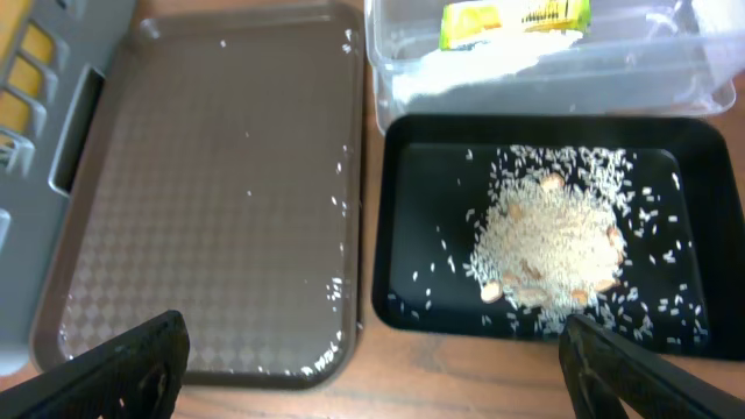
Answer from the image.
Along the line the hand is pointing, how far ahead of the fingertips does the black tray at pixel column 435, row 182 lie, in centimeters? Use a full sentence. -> The forward offset of the black tray at pixel column 435, row 182 from the gripper's fingertips along the gripper's pointing direction is 26.2 centimeters.
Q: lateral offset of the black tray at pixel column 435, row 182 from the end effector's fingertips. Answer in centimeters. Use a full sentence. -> The arm's lateral step to align the jaws with the black tray at pixel column 435, row 182 is 6.1 centimeters right.
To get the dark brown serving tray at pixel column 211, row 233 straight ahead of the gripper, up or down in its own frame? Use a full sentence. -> For pointing at the dark brown serving tray at pixel column 211, row 233, the required vertical shift in the gripper's frame is down.
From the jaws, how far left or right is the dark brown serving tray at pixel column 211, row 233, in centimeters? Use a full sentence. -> The off-center distance of the dark brown serving tray at pixel column 211, row 233 from the gripper centerline is 15.5 centimeters left.
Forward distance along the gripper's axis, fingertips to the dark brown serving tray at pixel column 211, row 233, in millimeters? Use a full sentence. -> Projected onto the approach axis, the distance from the fingertips to the dark brown serving tray at pixel column 211, row 233 comes to 249 millimeters.
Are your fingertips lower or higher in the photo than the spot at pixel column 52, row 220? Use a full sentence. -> In the photo, the fingertips appear lower than the spot at pixel column 52, row 220.
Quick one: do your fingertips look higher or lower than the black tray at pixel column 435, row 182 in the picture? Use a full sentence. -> In the picture, the fingertips appear lower than the black tray at pixel column 435, row 182.
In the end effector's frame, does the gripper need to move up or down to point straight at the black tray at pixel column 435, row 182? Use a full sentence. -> In the tool frame, pointing straight at the black tray at pixel column 435, row 182 requires the gripper to move down.
